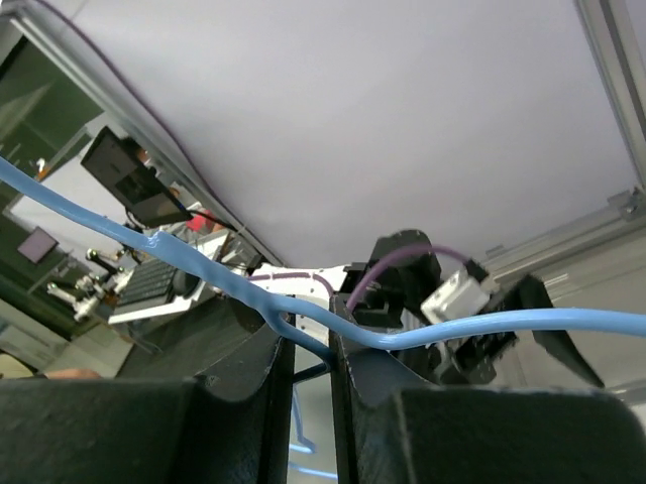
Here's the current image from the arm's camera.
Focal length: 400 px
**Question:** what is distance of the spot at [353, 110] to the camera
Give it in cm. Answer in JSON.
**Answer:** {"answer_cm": 70.4}

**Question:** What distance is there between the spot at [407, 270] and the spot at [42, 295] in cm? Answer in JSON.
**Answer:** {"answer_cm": 446.7}

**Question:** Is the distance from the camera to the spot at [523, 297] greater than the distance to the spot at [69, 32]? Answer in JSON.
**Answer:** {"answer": false}

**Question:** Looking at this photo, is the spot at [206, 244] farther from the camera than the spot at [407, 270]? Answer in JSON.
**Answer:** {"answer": true}

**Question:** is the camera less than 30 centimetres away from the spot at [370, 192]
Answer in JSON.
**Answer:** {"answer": false}

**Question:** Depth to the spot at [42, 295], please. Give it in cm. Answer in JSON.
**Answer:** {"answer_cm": 383.9}

